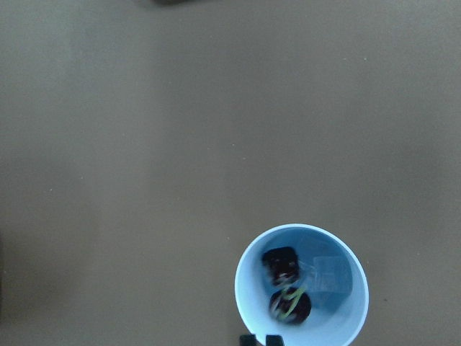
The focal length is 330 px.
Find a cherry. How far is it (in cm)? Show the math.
Pixel: (282, 271)
Opposite edges: (277, 247), (285, 285)
Apparent size = √((285 - 277)² + (285 - 247)²) = 39 px
Real size ≈ 2.7 cm
Distance from the camera = focal length × real size / apparent size = 330 × 2.7 / 39 = 22.8 cm
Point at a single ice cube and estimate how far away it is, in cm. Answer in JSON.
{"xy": [330, 278], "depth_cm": 24.0}
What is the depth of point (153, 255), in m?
0.31
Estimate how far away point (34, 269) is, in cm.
35.5
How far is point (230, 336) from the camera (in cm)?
28.4
